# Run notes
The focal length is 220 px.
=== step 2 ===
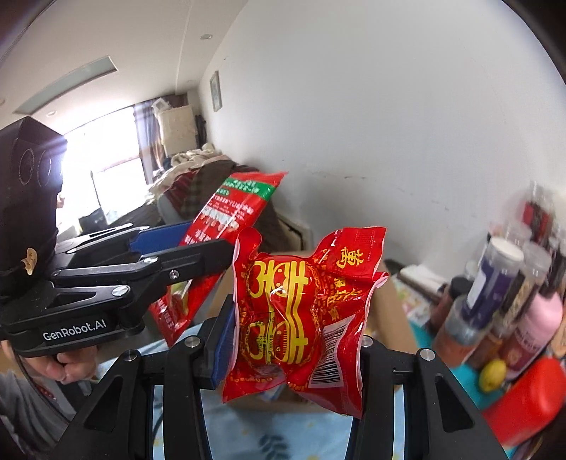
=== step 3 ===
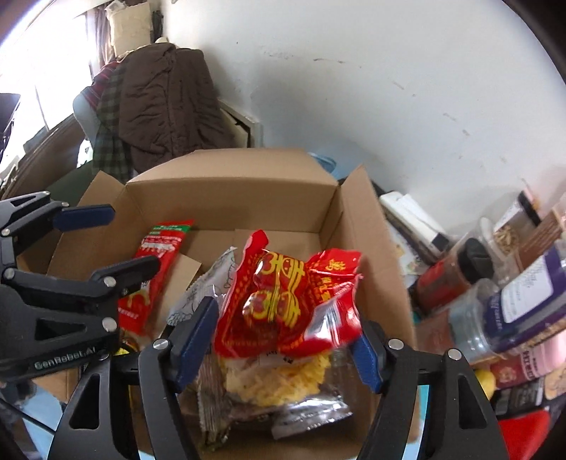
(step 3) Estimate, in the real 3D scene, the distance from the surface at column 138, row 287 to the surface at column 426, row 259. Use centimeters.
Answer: 35 cm or so.
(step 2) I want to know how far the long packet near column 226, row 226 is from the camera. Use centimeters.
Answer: Somewhere near 13 cm.
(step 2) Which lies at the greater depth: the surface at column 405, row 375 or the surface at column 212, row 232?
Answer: The surface at column 212, row 232 is farther.
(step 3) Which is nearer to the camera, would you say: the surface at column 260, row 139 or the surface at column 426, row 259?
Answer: The surface at column 426, row 259, I think.
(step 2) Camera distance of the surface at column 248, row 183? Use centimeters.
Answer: I'd say 14 cm.
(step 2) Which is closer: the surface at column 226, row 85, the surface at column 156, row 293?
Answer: The surface at column 156, row 293 is nearer.
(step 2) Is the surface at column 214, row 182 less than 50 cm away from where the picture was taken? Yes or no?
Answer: No.
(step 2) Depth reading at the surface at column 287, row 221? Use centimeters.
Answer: Estimated at 110 cm.
